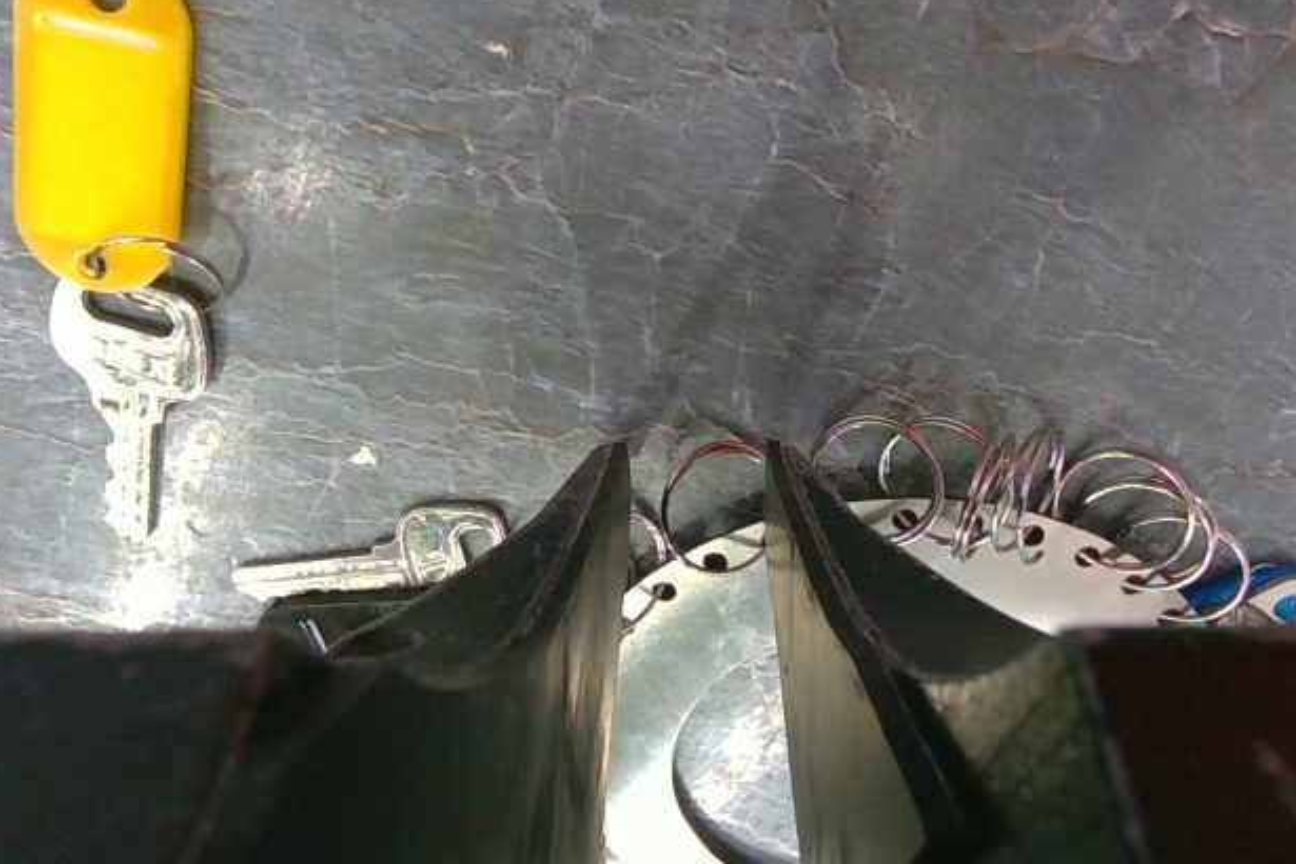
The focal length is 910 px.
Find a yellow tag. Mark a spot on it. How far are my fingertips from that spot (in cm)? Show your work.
Where the fingertips would meet: at (695, 467), depth ≈ 14.9 cm
Yellow tag: at (100, 20), depth ≈ 12.1 cm
Forward = object depth − fingertip depth = 12.1 − 14.9 = -2.8 cm
Right of the fingertips ≈ -8.0 cm
Down from the fingertips ≈ -6.3 cm
Straight-line distance = √(forward² + right² + down²) = √((-2.8)² + (-8.0)² + (-6.3)²) = 10.6 cm
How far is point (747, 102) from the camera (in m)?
0.130
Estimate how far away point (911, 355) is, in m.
0.148
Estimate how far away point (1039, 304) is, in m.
0.144
